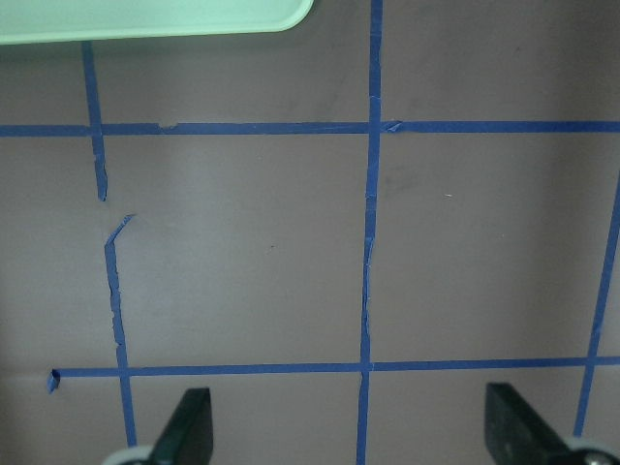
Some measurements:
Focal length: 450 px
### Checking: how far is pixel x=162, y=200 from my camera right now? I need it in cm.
Close to 40.9 centimeters.

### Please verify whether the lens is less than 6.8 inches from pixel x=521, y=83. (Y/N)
N.

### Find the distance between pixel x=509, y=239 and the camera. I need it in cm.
I'd estimate 43.2 centimeters.

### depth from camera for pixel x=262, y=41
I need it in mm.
Somewhere near 377 millimeters.

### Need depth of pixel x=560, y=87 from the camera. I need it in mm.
396 millimeters from the camera.

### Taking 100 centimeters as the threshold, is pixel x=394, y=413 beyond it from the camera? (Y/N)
N.

